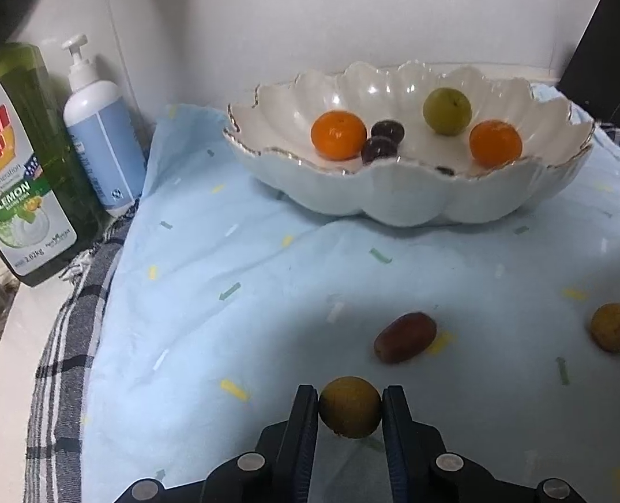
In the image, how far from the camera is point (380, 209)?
18.3 centimetres

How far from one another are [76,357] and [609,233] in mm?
375

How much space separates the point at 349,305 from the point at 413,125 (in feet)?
0.78

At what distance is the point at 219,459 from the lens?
0.12 metres

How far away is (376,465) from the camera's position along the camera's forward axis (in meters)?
0.12

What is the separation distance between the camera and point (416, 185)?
158 mm

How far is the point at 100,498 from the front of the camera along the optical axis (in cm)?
11.2

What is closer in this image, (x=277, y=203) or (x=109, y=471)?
(x=109, y=471)

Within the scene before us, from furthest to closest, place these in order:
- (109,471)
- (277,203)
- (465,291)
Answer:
(277,203)
(465,291)
(109,471)

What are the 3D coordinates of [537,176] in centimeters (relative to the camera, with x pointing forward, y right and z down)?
(15.3, 11.4, -4.4)

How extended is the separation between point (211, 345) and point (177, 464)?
6.3 centimetres

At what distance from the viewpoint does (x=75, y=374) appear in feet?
0.56

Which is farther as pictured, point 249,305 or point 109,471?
point 249,305

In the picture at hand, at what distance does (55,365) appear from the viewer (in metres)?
0.18

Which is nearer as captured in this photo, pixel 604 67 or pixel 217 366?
pixel 217 366

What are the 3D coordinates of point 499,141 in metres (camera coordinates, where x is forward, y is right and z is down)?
(0.244, 0.145, -0.093)

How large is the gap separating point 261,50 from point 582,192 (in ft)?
1.11

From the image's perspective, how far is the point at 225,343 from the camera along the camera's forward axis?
17.2 cm

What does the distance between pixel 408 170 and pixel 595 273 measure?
142 millimetres

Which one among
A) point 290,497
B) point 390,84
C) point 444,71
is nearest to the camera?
point 290,497

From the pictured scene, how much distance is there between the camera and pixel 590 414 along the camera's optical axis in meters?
0.11

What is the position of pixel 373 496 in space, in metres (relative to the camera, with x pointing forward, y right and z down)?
(0.106, 0.022, 0.089)

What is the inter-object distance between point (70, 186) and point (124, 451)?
0.23 meters
